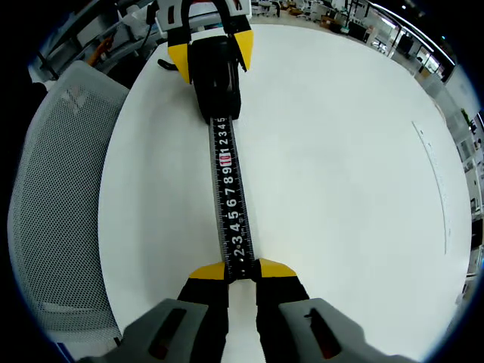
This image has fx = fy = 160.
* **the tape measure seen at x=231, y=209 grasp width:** 2.4 cm
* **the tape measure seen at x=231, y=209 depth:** 12.5 cm
